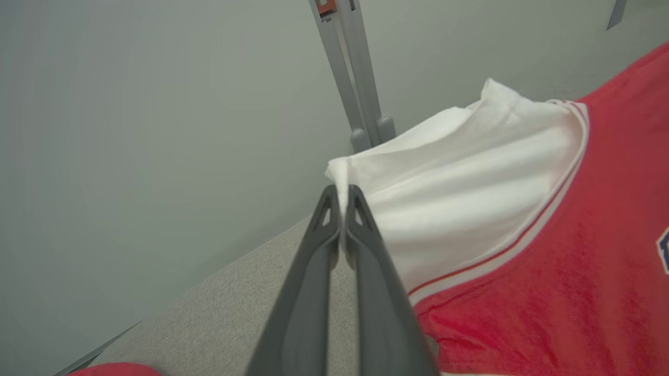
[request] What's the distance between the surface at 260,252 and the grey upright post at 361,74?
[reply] 38.6cm
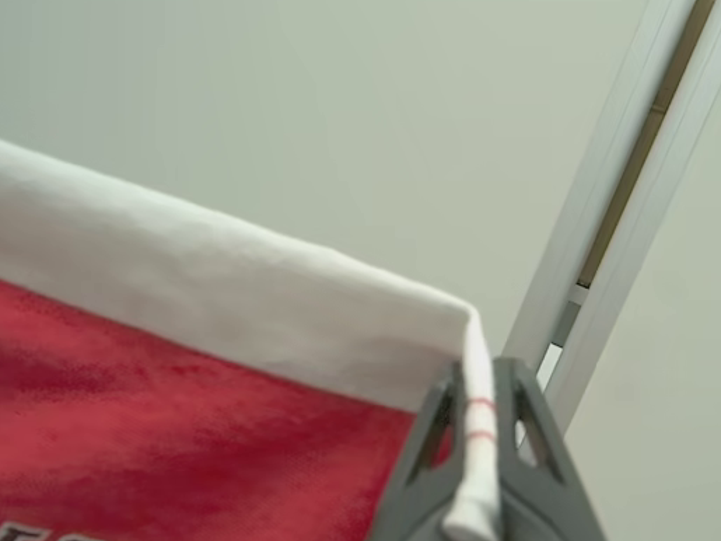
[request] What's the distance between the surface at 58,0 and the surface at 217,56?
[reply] 24.7cm
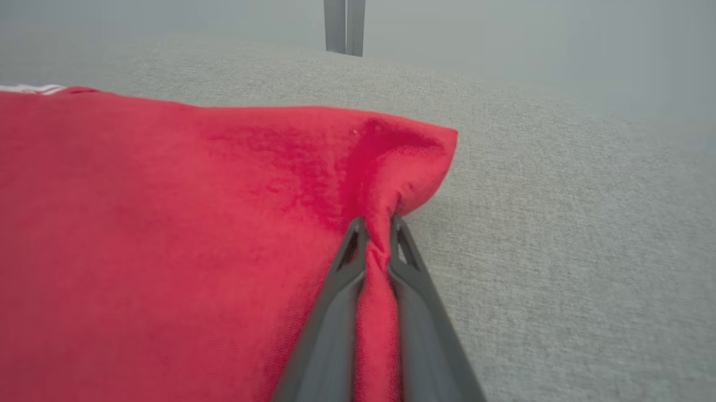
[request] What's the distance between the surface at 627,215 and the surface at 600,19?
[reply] 46.8cm
